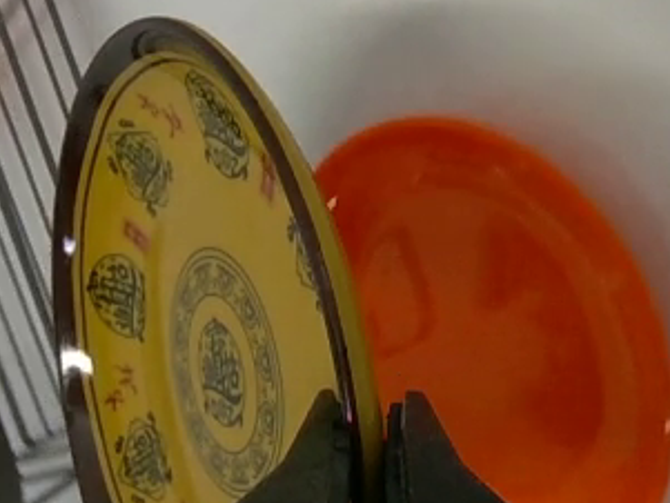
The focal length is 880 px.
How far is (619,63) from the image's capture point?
0.22m

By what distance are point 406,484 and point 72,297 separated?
6.24 inches

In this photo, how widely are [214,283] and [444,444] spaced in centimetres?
8.7

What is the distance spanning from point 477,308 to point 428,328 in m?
0.02

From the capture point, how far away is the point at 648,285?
0.22 m

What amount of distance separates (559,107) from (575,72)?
0.01 m

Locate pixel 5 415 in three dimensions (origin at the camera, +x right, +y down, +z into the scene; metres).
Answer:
(-0.210, 0.104, 0.561)

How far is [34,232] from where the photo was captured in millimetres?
469

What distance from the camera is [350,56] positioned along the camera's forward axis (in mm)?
284

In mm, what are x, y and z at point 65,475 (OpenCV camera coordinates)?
(-162, 135, 529)

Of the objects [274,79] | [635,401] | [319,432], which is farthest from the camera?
[274,79]

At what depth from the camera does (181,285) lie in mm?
202

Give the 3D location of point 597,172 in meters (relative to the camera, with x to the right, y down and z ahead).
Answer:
(0.069, -0.021, 0.229)

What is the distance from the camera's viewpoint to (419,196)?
0.865 feet

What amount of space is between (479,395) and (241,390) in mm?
103

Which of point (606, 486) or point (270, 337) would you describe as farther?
point (606, 486)

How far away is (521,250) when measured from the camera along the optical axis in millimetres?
244

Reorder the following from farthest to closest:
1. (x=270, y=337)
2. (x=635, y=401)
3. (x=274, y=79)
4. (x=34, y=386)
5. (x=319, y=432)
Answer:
(x=34, y=386), (x=274, y=79), (x=635, y=401), (x=270, y=337), (x=319, y=432)

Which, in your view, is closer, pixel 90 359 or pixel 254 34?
pixel 90 359

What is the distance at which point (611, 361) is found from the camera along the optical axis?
0.757 feet

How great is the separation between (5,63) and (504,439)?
32.4 centimetres

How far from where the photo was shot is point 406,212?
0.27 meters

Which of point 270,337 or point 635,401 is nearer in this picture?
point 270,337
